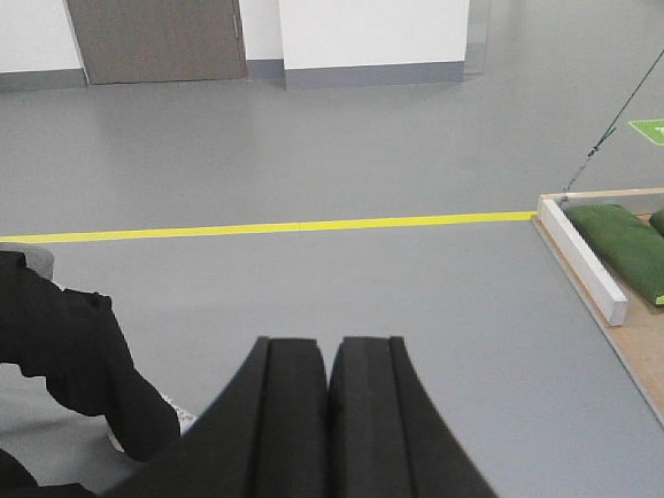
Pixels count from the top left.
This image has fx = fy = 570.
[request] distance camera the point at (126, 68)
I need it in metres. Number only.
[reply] 3.26
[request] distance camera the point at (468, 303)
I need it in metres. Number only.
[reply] 1.51
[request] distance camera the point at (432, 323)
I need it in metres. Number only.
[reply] 1.45
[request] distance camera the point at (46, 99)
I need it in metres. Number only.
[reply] 3.17
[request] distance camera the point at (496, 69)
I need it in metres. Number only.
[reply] 3.15
